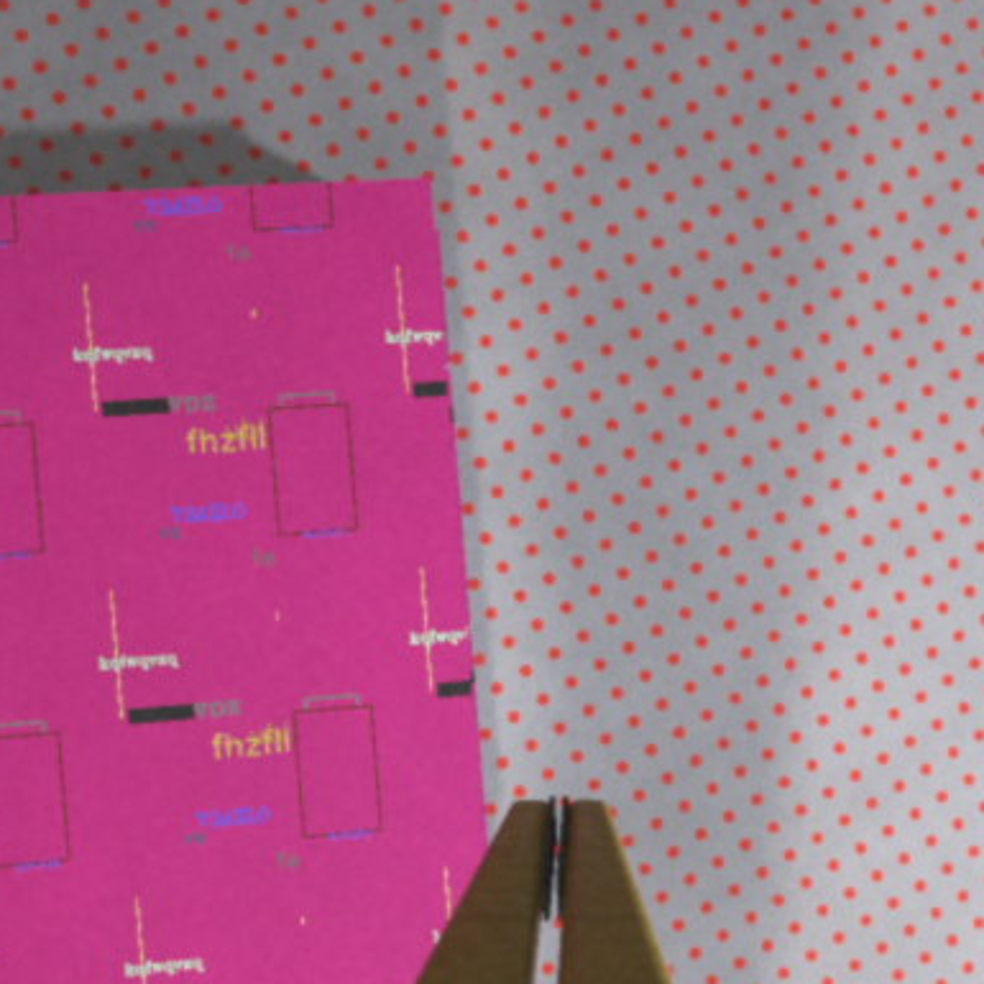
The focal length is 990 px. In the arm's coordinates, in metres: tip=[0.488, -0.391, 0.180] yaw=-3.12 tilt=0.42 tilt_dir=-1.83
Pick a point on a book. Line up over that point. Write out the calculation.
Book: at (134, 640)
Spot straight below the gripper: (532, 715)
Error right in the image: about -0.095 m
Error up in the image: about 0.025 m
Image right, in the arm's axes = (cos(yaw), sin(yaw)) = (cos(-3.12), sin(-3.12)) = (-1.000, -0.022)
Image up, in the arm's axes = (-sin(yaw), cos(yaw)) = (0.022, -1.000)
Move = error right * image right + error up * image up = -0.095 * (-1.000, -0.022) + 0.025 * (0.022, -1.000) = (0.096, -0.023) m
Goal = tip + move = (0.488, -0.391) + (0.096, -0.023) = (0.584, -0.414) m
Distance to move = sqrt(0.096^2 + (-0.023)^2) = 0.099 m
Already lined up (within 0.02 m)? 0.099 >= 0.02, so no
